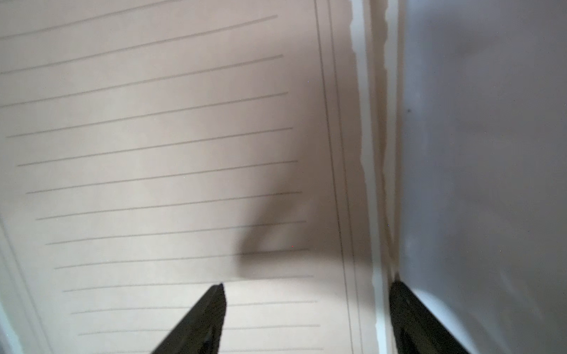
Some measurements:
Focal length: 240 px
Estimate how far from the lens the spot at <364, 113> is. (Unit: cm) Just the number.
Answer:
8
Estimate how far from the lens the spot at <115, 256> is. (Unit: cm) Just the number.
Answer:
12
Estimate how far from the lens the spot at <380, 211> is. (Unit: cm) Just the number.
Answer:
9
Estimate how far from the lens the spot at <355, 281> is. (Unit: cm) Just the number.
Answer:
10
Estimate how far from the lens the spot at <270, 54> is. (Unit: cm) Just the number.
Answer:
8
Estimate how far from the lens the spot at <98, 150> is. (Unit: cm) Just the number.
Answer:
10
